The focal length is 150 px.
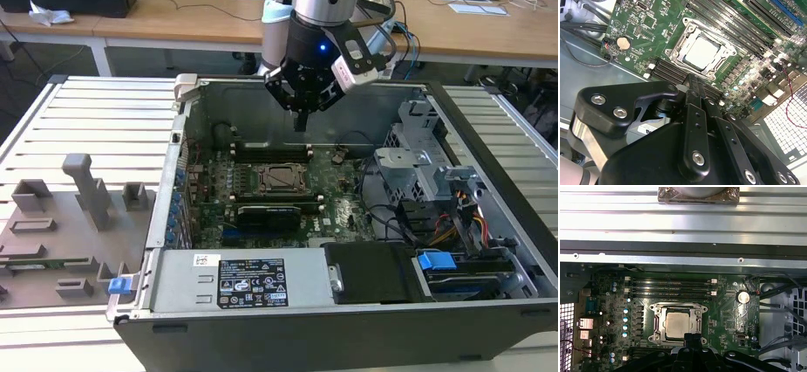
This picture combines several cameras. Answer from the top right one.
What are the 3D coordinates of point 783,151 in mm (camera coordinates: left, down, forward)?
(-151, 91, 228)

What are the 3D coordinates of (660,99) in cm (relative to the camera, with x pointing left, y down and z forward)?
(1.5, 0.5, 10.3)

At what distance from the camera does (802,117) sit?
8.89 inches

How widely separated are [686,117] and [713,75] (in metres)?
0.201

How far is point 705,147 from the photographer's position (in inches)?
2.76

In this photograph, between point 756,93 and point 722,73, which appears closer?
point 722,73

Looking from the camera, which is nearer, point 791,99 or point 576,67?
point 576,67

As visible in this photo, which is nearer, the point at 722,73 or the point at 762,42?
the point at 762,42

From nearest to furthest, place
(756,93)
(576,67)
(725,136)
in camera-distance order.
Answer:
1. (725,136)
2. (576,67)
3. (756,93)

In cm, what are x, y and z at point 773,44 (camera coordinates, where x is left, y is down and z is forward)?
(-14.3, -7.4, 23.8)

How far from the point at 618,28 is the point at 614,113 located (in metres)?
0.206

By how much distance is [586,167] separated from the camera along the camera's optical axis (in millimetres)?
297

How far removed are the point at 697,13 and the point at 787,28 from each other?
0.443 ft

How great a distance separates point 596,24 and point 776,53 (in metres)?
0.296

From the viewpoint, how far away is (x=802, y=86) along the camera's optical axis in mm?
245

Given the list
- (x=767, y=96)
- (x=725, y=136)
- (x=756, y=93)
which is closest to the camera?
(x=725, y=136)

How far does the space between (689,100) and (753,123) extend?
23.9cm

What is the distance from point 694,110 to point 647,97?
3.0 centimetres

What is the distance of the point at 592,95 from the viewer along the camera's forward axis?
0.071 metres

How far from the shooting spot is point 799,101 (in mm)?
240

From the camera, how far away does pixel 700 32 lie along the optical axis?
22.8cm

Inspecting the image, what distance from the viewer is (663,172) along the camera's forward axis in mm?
58

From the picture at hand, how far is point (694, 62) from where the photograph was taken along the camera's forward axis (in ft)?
0.831
